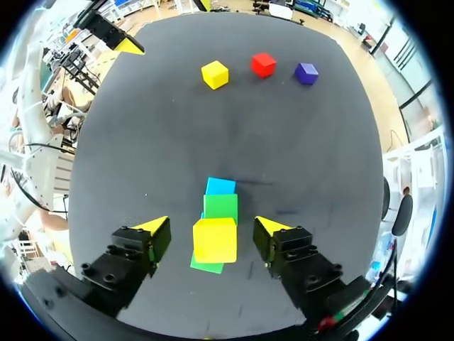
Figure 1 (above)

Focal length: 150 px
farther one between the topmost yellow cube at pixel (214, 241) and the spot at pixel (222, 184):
spot at pixel (222, 184)
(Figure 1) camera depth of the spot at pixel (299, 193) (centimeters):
18
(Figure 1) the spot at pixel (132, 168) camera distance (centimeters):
20
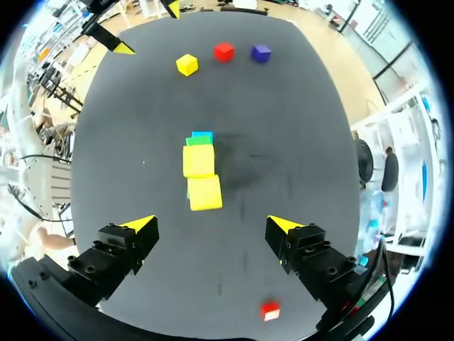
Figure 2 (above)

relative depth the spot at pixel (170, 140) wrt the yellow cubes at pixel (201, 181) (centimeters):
10
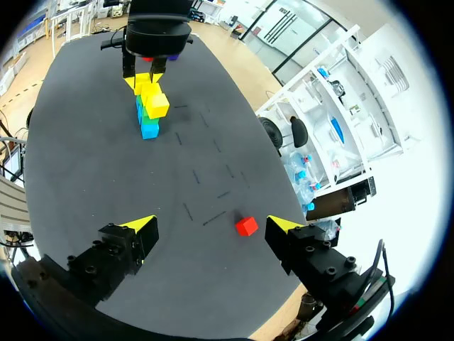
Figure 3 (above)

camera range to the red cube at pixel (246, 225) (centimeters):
28
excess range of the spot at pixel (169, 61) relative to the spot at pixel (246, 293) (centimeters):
15
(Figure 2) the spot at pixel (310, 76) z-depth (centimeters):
27
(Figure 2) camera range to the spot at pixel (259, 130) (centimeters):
24
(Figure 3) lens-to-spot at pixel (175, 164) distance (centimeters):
29
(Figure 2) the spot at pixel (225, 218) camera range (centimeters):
22
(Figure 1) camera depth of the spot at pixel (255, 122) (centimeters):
20
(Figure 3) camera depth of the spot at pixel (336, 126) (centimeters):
104
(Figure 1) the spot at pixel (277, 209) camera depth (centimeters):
18
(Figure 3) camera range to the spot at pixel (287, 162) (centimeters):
118
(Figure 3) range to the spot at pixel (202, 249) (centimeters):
25
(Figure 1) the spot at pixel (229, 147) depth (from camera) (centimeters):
20
